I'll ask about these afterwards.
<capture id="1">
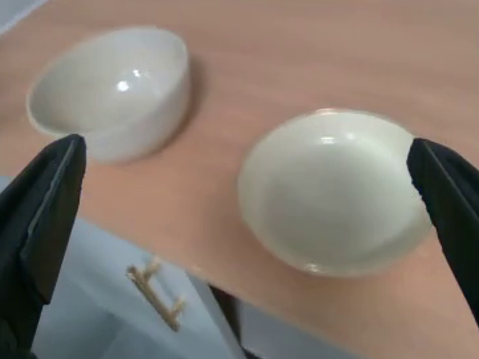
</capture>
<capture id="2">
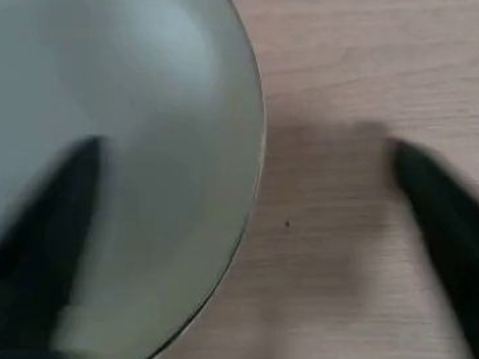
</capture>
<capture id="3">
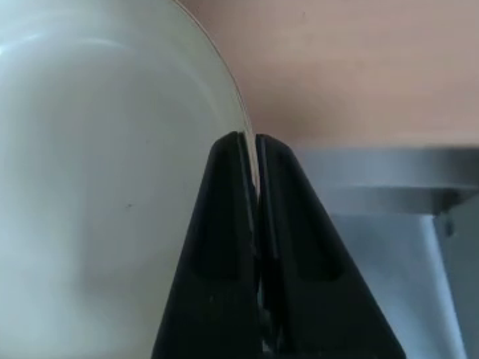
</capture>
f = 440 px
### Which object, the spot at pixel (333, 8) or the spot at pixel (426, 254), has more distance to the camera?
It would be the spot at pixel (426, 254).

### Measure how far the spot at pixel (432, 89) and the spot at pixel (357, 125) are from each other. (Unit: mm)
About 43 mm apart.

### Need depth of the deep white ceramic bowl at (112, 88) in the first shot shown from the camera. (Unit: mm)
Looks like 452 mm.

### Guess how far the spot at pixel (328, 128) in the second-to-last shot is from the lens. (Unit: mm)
Somewhere near 146 mm.

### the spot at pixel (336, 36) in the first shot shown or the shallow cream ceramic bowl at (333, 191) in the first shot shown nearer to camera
That would be the shallow cream ceramic bowl at (333, 191) in the first shot shown.

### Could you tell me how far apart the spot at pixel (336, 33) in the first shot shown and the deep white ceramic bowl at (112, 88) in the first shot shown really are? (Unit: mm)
About 252 mm.

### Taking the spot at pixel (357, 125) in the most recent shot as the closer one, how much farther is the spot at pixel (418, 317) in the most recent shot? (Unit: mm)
694 mm more distance.

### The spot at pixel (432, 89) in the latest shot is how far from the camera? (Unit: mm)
234 mm.

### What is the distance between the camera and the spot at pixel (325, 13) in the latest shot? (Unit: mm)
About 245 mm.

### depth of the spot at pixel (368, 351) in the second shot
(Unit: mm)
148 mm from the camera.

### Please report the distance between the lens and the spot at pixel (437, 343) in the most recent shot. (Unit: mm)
918 mm.

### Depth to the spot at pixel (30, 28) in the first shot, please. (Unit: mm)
629 mm, roughly.

